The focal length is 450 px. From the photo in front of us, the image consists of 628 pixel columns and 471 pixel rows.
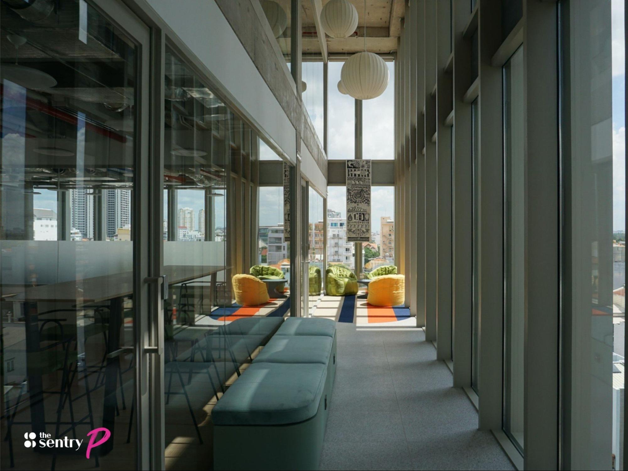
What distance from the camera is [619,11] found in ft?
6.29

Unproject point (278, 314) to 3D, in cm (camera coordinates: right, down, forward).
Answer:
(-39, 88, 500)

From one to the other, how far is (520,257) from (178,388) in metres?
2.26

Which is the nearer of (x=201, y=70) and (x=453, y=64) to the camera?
(x=201, y=70)

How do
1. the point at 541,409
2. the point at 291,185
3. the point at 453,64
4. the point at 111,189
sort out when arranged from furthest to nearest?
the point at 291,185, the point at 453,64, the point at 541,409, the point at 111,189

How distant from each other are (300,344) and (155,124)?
2427 mm

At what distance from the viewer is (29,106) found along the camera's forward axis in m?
1.20

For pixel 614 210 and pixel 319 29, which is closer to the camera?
pixel 614 210

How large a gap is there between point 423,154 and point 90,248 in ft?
19.6

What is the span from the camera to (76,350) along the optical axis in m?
1.44

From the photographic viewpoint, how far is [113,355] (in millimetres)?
1671

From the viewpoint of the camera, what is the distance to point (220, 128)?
2836mm

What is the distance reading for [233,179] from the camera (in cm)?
317

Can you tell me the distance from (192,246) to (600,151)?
79.6 inches

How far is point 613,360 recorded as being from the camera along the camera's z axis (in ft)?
6.39

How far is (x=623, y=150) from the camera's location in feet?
6.18

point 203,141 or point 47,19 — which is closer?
point 47,19

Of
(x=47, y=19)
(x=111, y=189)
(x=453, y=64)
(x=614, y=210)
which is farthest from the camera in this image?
(x=453, y=64)

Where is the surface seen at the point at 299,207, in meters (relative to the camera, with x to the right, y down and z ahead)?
(-0.21, -0.39, 6.46)

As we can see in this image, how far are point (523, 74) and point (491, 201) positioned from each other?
900 millimetres

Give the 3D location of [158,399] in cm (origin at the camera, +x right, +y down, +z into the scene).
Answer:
(-68, 72, 198)

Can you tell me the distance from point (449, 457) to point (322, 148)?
28.5 ft

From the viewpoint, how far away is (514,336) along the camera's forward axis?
3076mm
